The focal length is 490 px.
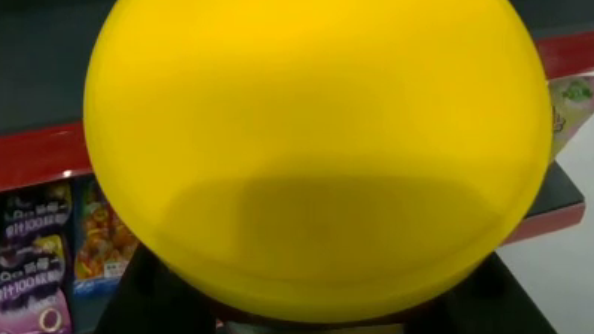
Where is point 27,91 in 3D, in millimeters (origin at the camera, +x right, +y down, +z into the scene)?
(-211, -59, 371)

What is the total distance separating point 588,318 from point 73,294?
126.2cm

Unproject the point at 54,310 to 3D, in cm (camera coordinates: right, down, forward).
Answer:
(-34.1, 20.3, 66.5)

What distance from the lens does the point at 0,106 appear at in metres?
0.359

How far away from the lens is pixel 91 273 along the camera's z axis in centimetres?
68.3

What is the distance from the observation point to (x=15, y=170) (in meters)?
0.350

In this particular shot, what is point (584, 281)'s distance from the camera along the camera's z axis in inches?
53.24

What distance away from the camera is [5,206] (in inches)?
29.84

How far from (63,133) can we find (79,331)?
0.427 m

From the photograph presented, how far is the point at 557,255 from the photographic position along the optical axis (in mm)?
1388

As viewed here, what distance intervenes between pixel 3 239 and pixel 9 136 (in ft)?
1.553

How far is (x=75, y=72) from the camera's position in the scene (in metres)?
0.387

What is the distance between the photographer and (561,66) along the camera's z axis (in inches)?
18.37

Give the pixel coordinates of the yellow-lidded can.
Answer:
(308, 100)

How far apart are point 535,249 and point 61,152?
1352 millimetres
